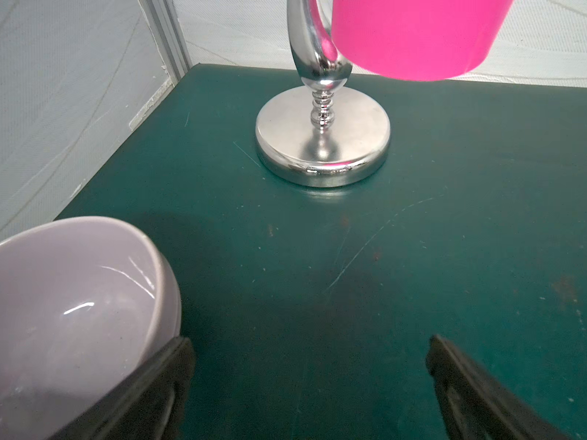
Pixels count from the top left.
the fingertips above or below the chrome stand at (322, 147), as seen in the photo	below
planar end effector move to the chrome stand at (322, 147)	right by 1.2 centimetres, then up by 3.4 centimetres
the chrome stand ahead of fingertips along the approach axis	17.4 centimetres
